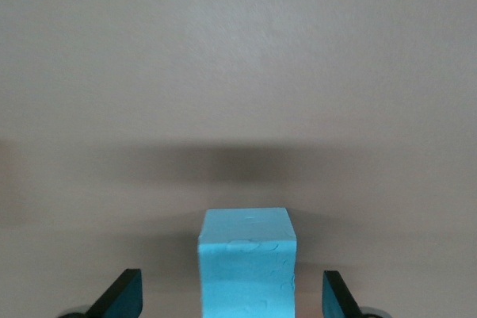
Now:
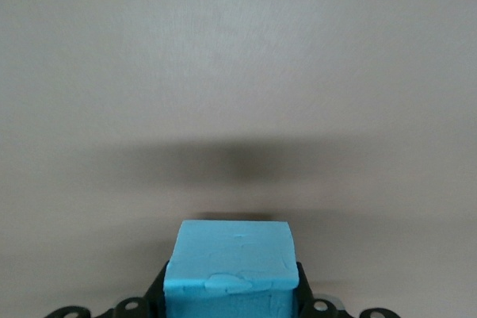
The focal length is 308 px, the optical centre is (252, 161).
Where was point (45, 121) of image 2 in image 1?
[111, 101]
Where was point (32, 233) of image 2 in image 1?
[86, 197]
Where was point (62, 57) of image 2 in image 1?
[132, 47]
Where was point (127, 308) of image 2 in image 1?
on the gripper
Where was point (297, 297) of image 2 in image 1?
on the gripper
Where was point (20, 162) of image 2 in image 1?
[85, 134]
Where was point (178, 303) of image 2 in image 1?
moved
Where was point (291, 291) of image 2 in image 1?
on the gripper
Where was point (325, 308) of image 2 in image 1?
on the gripper
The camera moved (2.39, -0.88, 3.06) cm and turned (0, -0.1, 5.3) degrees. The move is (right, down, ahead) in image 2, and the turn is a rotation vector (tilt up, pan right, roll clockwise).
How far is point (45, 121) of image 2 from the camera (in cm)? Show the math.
In image 1: (111, 101)
Lens distortion: small
Without the rotation = (111, 101) rotated by (0, 0.1, -5.3) degrees = (107, 114)
Shift in x = 107 - 45 = 62 px
Pixels from centre = 107 - 252 = -145 px
Depth = (focal length × move right - pixels from centre × move ahead) / shift = (308 × 2.39 - (-145) × 3.06) / 62 = (736.12 - (-443.7)) / 62 = 1179.82 / 62 = 19.0 cm
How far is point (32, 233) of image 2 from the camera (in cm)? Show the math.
In image 1: (86, 197)
Lens distortion: small
Without the rotation = (86, 197) rotated by (0, 0.1, -5.3) degrees = (91, 212)
Shift in x = 91 - 32 = 59 px
Pixels from centre = 91 - 252 = -161 px
Depth = (focal length × move right - pixels from centre × move ahead) / shift = (308 × 2.39 - (-161) × 3.06) / 59 = (736.12 - (-492.66)) / 59 = 1228.78 / 59 = 20.8 cm
